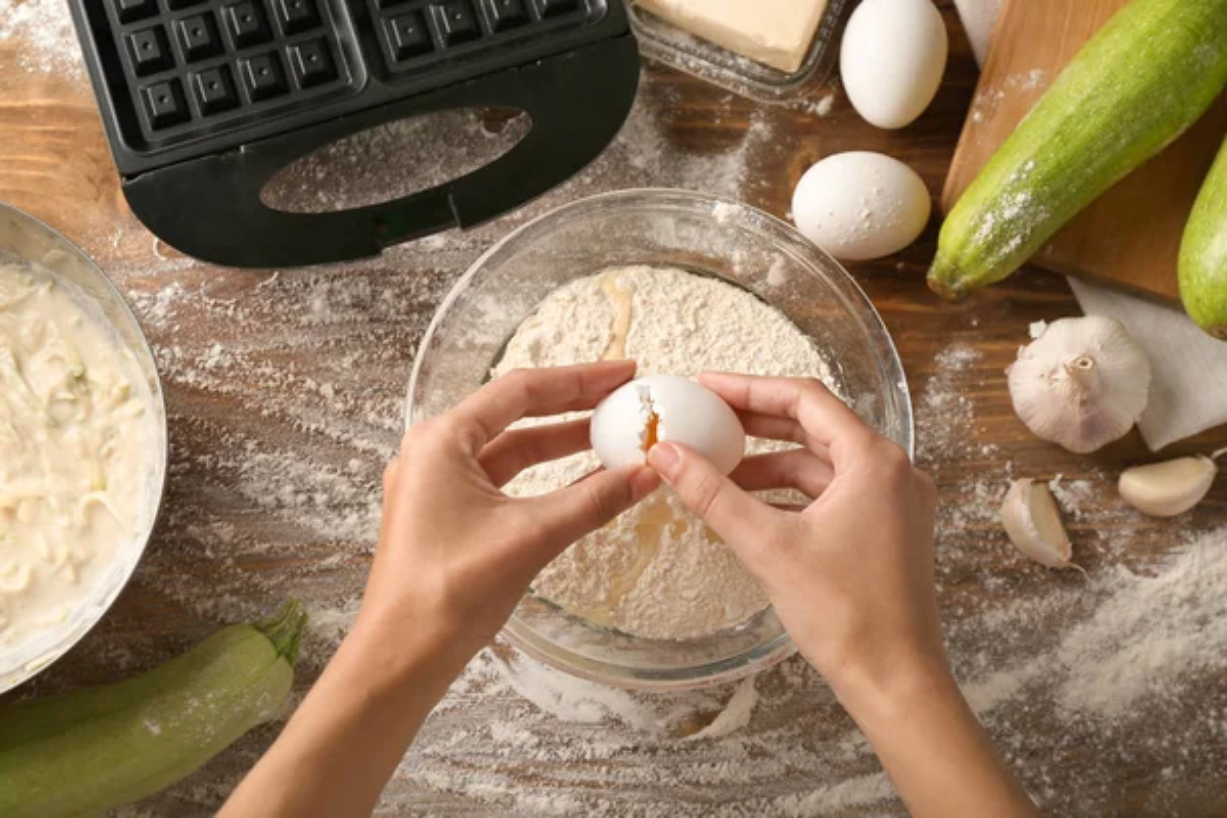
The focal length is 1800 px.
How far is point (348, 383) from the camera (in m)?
0.780
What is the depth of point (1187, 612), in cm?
78.3
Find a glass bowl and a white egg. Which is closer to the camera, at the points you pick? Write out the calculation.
Glass bowl: at (686, 248), depth ≈ 78.7 cm
White egg: at (671, 422), depth ≈ 67.2 cm
Compare the depths: 67.2 < 78.7
Closer to the camera: white egg
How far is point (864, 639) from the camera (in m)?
0.647
